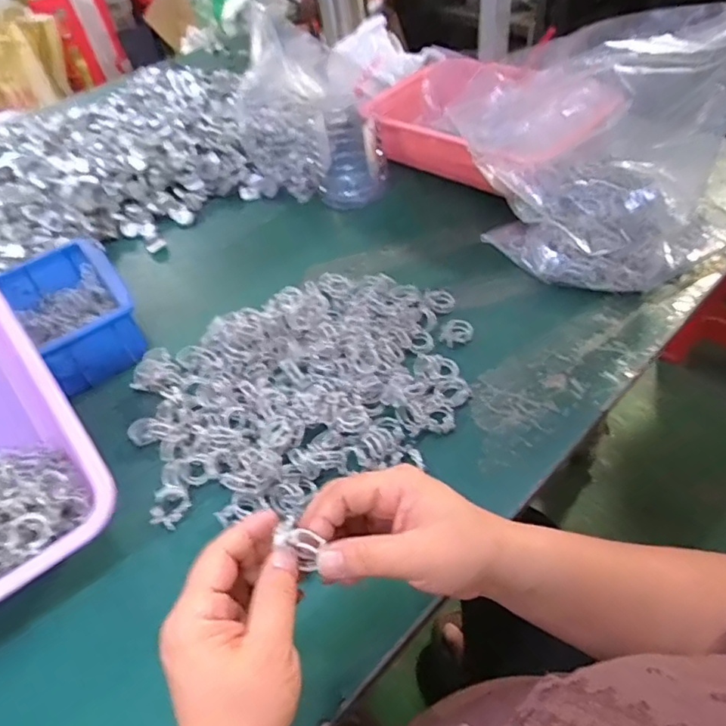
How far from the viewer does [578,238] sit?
55.1 cm

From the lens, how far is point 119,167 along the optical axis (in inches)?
30.05

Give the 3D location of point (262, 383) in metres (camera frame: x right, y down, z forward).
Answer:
(-0.094, 0.019, 0.517)

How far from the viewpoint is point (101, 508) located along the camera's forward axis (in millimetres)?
414

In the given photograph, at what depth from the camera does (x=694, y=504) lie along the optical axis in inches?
46.47

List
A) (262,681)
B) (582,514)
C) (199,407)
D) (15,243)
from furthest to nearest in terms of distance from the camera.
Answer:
(582,514)
(15,243)
(199,407)
(262,681)

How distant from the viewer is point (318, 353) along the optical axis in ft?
1.721

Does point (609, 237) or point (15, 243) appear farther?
point (15, 243)

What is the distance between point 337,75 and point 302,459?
0.627 m

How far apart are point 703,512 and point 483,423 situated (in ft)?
3.236

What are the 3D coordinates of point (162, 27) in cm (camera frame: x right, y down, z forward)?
(-88.8, -149.1, 243.9)

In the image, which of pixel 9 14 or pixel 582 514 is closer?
pixel 582 514

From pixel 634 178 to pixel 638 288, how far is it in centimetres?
10.9

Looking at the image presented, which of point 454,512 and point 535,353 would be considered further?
point 535,353

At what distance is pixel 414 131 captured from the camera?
68.7cm

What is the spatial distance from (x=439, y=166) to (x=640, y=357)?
360mm

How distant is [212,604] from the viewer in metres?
0.271

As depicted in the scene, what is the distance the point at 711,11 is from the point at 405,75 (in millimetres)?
453

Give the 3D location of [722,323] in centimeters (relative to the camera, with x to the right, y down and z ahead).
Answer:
(81.6, -9.0, 122.3)

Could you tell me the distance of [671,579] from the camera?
1.082 ft

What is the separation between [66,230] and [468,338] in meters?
0.537

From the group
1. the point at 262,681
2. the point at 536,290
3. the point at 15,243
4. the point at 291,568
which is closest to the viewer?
the point at 262,681

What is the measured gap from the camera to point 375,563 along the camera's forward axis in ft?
0.964
